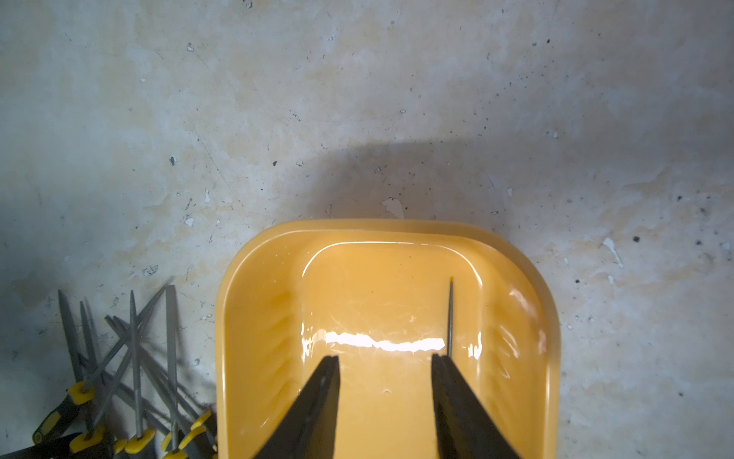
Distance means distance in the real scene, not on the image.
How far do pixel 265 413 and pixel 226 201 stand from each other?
0.465 feet

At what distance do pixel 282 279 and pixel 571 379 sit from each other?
20.9cm

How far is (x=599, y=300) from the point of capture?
17.2cm

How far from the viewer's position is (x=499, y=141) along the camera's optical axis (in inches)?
6.85

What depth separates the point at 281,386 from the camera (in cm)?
18.0

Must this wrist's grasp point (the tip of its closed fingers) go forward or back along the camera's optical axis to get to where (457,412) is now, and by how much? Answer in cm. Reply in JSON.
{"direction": "back", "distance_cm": 3.0}

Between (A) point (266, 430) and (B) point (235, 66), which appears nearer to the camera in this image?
(A) point (266, 430)

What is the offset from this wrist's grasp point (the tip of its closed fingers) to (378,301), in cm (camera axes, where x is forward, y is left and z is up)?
(9.1, 0.0, -0.1)

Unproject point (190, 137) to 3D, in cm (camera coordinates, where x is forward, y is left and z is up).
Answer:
(19.9, 14.5, 6.3)

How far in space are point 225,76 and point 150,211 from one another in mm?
117

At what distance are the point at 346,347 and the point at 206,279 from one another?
0.404 feet

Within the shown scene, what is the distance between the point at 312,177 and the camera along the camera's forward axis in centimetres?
19.0

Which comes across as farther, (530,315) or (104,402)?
(104,402)

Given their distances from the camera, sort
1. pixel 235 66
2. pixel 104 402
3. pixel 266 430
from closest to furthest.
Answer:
pixel 266 430
pixel 235 66
pixel 104 402

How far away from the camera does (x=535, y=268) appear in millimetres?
113

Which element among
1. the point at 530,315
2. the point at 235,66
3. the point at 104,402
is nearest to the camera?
the point at 530,315

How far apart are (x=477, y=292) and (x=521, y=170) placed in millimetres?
82

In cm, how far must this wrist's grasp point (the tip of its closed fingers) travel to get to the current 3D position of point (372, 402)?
12.0

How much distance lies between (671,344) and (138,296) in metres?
0.396

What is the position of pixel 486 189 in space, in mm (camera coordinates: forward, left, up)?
(177, -75, 22)

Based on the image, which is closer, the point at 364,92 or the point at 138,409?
the point at 364,92

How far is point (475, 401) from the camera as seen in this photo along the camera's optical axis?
0.069m

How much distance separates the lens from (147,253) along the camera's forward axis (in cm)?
21.0

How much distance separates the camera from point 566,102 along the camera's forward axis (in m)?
0.168

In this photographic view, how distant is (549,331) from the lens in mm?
114

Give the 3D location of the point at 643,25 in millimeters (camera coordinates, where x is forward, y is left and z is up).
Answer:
(160, -167, 116)

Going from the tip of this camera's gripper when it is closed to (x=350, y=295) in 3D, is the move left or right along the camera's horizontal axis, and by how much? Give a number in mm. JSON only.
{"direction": "left", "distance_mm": 20}
